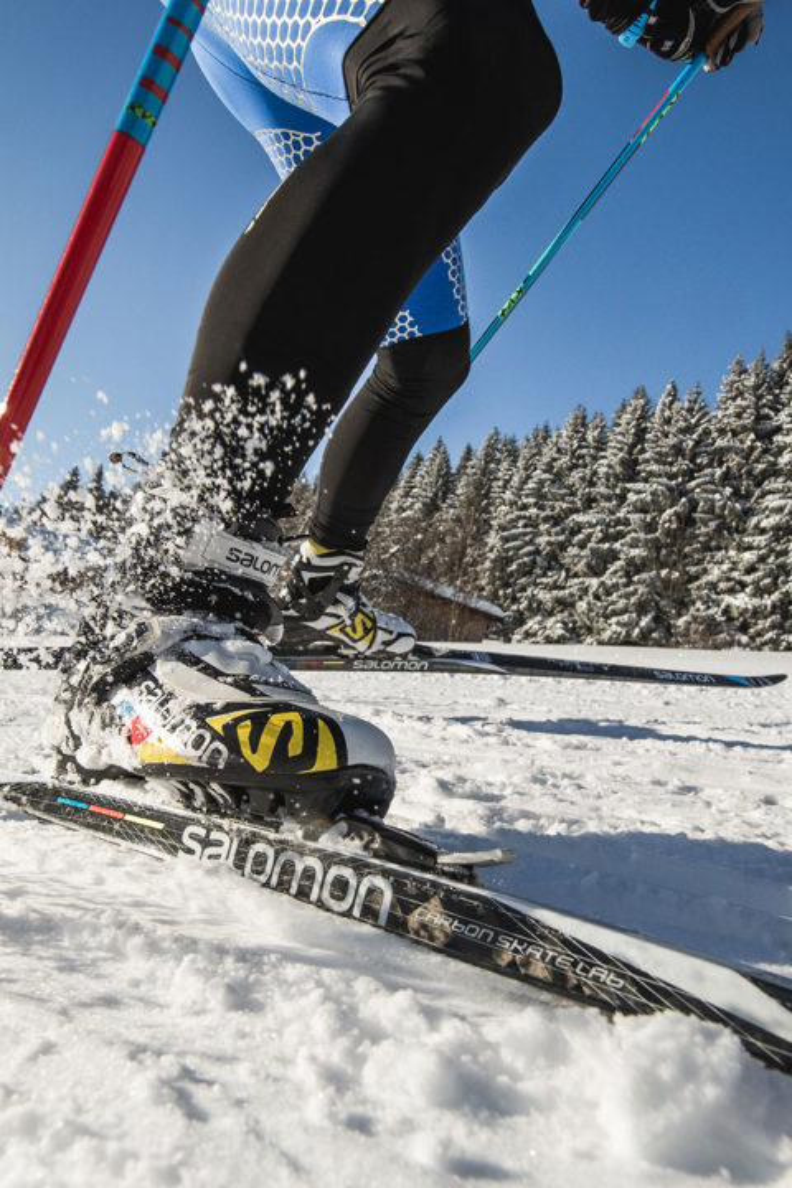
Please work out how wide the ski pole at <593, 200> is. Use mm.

14 millimeters

